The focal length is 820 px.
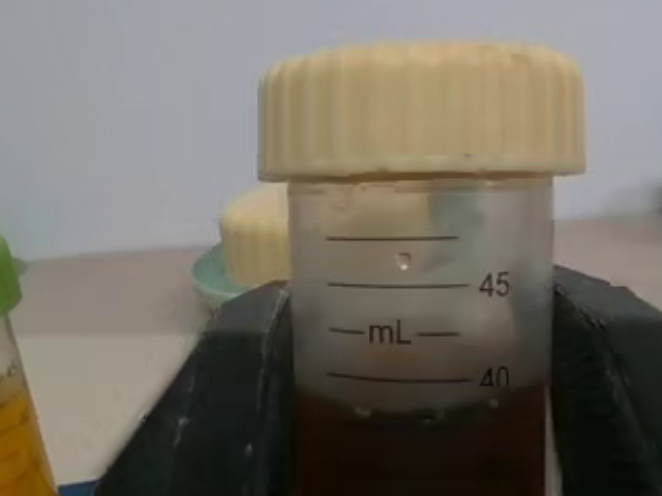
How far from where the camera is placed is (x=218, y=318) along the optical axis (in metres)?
0.088

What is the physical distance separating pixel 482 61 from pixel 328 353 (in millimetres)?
33

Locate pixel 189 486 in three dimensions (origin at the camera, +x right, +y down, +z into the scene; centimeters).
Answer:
(-1.1, 1.8, 6.3)

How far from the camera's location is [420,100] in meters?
0.076

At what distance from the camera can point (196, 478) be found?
64mm

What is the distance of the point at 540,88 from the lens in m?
0.080

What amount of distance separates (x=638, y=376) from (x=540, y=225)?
0.019 m

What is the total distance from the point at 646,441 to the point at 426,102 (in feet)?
0.115

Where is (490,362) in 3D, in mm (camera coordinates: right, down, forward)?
(16, 11, 81)

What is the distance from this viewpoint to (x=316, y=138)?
0.264 feet

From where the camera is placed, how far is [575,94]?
85 millimetres

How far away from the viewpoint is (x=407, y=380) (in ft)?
0.264

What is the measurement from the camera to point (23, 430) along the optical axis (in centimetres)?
13.8

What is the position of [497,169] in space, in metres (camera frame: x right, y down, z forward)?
(0.016, -0.007, 0.077)

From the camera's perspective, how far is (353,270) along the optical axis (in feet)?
0.268

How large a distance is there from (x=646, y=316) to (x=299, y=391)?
0.118ft
